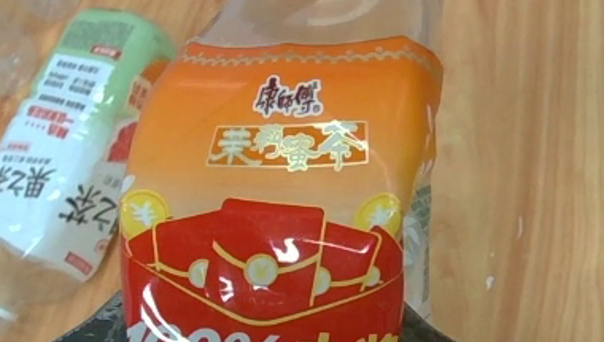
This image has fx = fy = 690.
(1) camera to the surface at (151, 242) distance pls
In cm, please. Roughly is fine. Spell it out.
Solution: ten centimetres
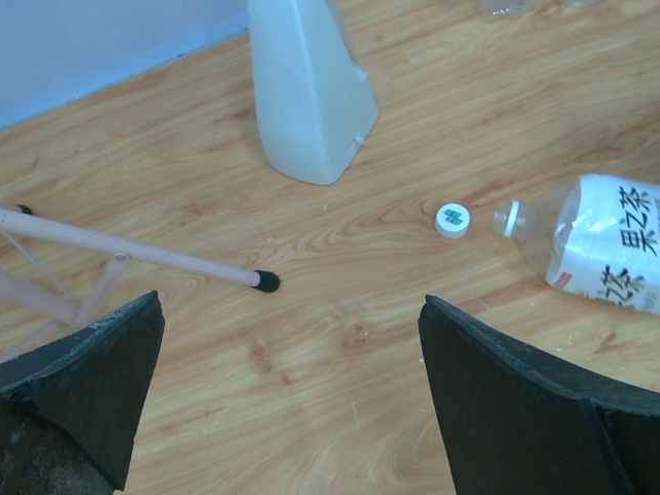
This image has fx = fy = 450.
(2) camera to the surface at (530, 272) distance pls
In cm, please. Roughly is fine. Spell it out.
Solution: forty centimetres
